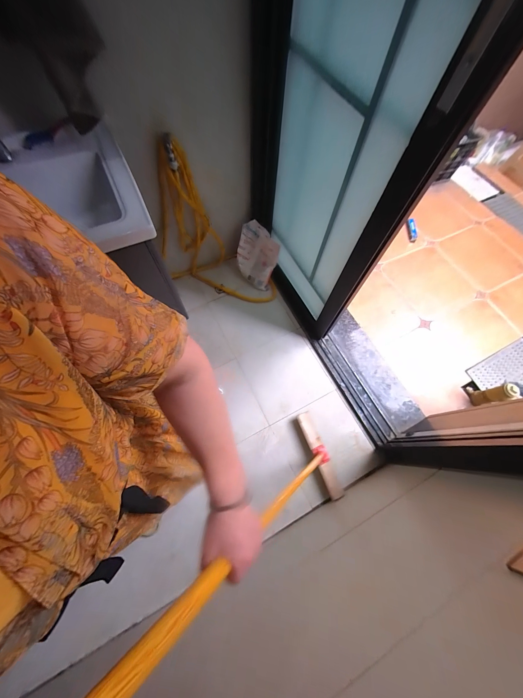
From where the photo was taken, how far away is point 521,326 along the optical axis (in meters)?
1.516

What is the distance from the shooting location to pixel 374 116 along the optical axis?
0.595 metres

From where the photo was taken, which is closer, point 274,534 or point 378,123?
point 378,123

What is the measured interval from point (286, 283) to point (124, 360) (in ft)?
4.228

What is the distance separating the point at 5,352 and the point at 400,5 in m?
0.816

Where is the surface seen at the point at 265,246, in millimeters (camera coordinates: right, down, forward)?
(23, -564, 1347)

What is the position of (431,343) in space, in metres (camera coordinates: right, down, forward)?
(1.022, -0.031, 1.469)

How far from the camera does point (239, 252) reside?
143.6cm

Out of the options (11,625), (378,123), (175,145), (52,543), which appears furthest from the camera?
(175,145)

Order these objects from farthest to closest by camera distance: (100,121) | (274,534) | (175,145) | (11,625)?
(274,534)
(175,145)
(100,121)
(11,625)

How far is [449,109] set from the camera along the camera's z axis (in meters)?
0.460

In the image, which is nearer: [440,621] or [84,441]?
[84,441]

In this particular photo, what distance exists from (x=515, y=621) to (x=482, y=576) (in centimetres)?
8.6

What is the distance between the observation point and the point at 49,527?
167 millimetres

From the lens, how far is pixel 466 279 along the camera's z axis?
164.0 centimetres

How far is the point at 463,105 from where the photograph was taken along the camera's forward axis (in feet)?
1.474

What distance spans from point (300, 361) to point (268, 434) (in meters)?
0.422

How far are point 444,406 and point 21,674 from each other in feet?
6.246

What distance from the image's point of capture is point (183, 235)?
1255 millimetres

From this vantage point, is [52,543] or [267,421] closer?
[52,543]

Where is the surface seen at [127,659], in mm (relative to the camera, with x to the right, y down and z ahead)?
(-111, 258, 203)

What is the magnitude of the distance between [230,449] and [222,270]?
138.6 centimetres

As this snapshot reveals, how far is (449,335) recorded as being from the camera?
150.5cm
